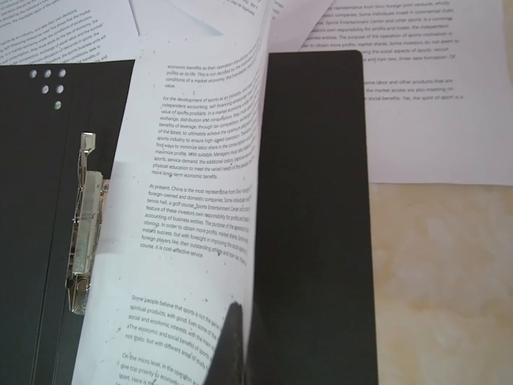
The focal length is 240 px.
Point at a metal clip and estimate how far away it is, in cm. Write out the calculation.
Position in the image: (93, 187)
Opposite edges: (73, 222), (100, 225)
Size in the image = sqrt((100 - 73)**2 + (225 - 222)**2) = 27 px
Real size ~ 2.2 cm
Depth = focal length * real size / size in the image = 240 * 2.2 / 27 = 19.6 cm
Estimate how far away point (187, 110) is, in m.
0.204
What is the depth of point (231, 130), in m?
0.196
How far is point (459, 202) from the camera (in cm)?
17.3
